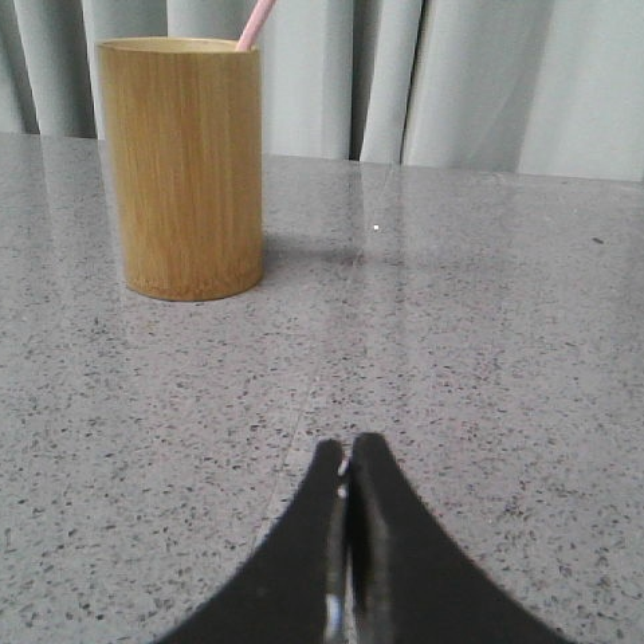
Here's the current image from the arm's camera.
Edge to edge, the bamboo holder spans 7.4 centimeters.
Taking its longest dimension, the bamboo holder measures about 14.5 centimeters.
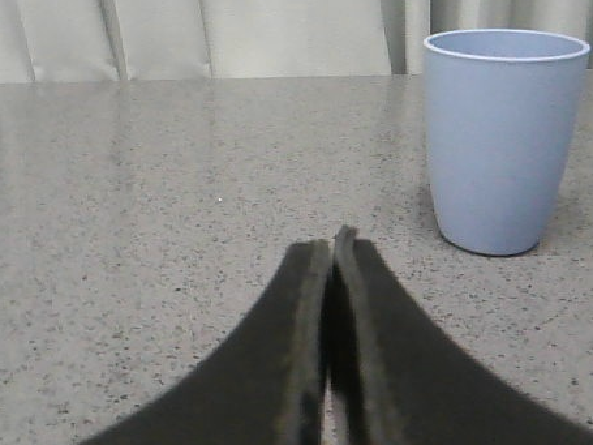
Edge to edge, the blue cup spans 6.7 centimeters.
Taking its longest dimension, the blue cup measures about 12.1 centimeters.
